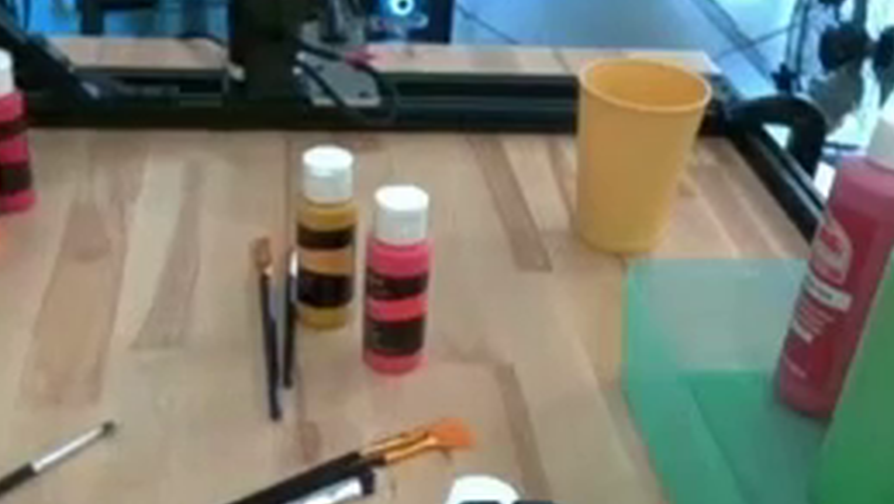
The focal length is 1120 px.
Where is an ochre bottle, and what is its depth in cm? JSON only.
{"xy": [326, 174], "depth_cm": 58.3}
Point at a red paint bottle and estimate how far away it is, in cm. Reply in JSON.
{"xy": [395, 329], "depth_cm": 58.2}
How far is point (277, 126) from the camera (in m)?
0.832
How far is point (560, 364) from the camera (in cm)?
61.6
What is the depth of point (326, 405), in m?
0.574
